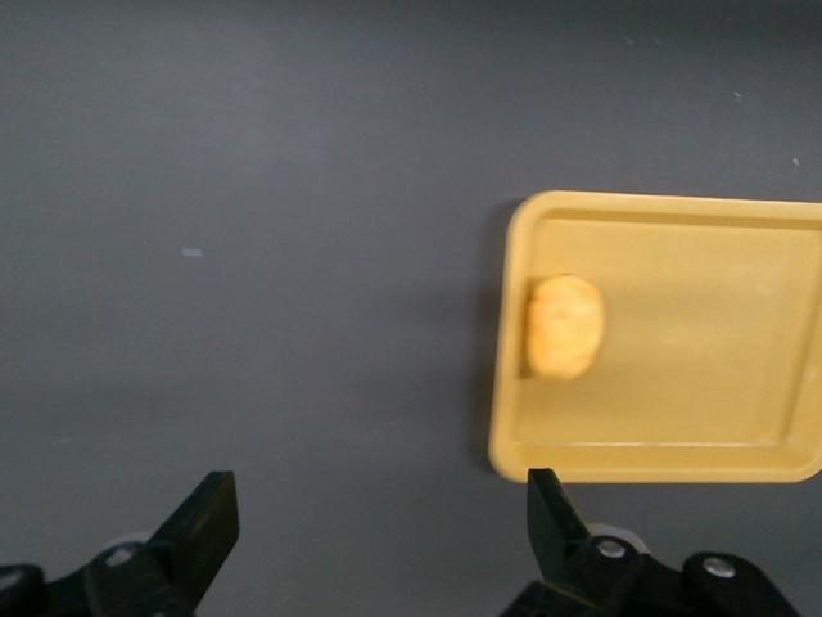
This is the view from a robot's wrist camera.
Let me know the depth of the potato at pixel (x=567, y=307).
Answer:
Relative to the camera, the potato at pixel (x=567, y=307) sits at a depth of 400 millimetres.
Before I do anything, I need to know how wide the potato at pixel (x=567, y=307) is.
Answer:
Width-wise, the potato at pixel (x=567, y=307) comes in at 63 millimetres.
